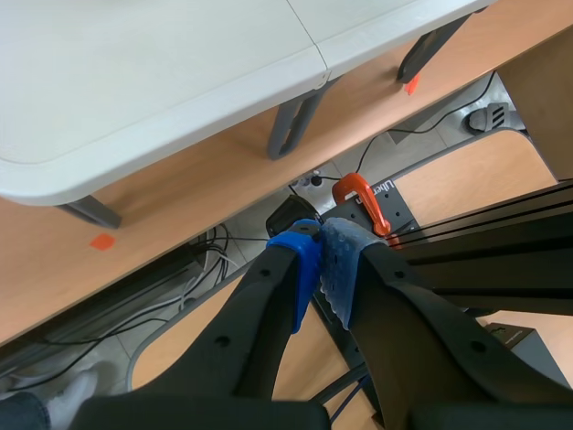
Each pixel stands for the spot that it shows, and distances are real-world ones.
* **dist pixel (473, 364) to pixel (30, 150):** 11in
* **depth reading for pixel (30, 150):** 10in
* **pixel (38, 69) range from camera:** 10in
* **farther from viewpoint pixel (562, 287) vs pixel (141, 24):** Pixel (141, 24)
* **pixel (37, 345) depth (from camera):** 22in
